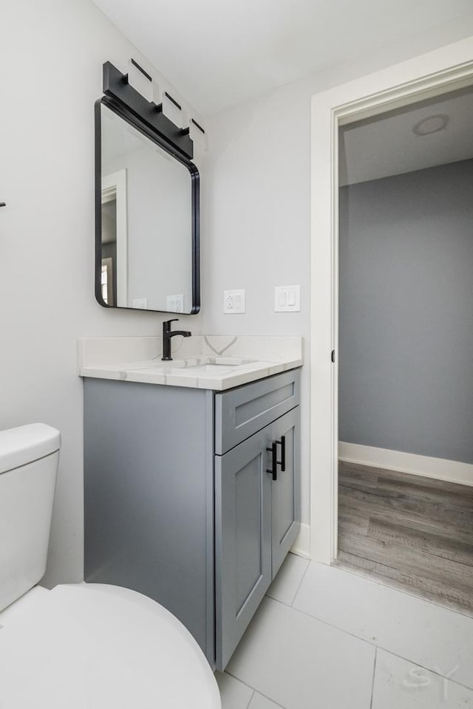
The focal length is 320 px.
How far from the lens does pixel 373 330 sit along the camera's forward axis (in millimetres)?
2533

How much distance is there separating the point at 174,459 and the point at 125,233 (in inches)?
36.6

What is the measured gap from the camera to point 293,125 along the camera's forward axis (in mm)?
1501

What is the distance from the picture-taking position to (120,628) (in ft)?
2.10

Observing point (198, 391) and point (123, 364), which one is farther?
point (123, 364)

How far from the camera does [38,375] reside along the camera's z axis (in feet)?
3.35

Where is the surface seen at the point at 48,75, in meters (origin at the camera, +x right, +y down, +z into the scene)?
(-0.62, -0.91, 1.04)

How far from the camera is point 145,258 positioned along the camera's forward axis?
56.1 inches

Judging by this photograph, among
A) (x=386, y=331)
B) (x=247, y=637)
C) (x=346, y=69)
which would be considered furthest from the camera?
(x=386, y=331)

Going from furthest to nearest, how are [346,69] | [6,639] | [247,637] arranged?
[346,69] > [247,637] > [6,639]

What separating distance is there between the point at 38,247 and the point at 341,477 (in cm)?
230

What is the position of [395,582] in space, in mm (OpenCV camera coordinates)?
(662, 948, 1322)

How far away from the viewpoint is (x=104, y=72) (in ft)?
3.91

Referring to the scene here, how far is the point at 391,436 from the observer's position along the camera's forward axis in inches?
98.1

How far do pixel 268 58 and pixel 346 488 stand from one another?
2.43 metres

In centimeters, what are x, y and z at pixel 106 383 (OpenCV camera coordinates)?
(-45, 10, 109)

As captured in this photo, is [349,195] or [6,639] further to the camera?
[349,195]

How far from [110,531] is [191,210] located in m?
1.51

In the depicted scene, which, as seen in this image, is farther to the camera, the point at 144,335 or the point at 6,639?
the point at 144,335

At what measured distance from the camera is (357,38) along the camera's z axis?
1.30 meters

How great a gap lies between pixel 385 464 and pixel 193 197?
2.35 m

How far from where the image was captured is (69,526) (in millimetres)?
1127

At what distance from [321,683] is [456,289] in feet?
7.64
